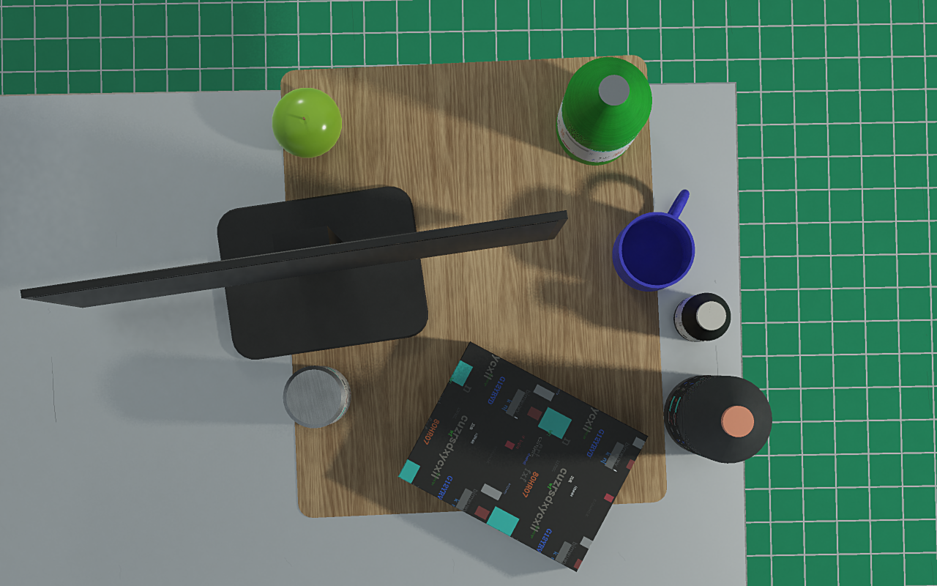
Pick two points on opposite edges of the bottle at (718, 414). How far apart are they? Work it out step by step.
Real size ≈ 8.6 cm
Edges: (718, 376), (718, 461)
Size in pixels = 461 - 376 = 85 px
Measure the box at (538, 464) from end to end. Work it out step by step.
Real size ≈ 21.8 cm
Edges: (434, 409), (612, 504)
Size in pixels = √((612 - 434)² + (504 - 409)²) = 202 px
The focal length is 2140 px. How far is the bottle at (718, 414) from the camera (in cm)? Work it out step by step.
Depth = focal length × real size / size in pixels = 2140 × 8.6 / 85 = 216.5 cm
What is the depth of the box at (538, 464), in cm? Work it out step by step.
Depth = focal length × real size / size in pixels = 2140 × 21.8 / 202 = 231.0 cm
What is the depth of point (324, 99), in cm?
233.4
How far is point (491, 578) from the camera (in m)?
2.375
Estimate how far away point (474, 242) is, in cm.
215.1
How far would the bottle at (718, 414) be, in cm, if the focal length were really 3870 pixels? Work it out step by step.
Depth = focal length × real size / size in pixels = 3870 × 8.6 / 85 = 391.6 cm
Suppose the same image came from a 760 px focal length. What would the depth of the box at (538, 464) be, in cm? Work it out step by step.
Depth = focal length × real size / size in pixels = 760 × 21.8 / 202 = 82.0 cm
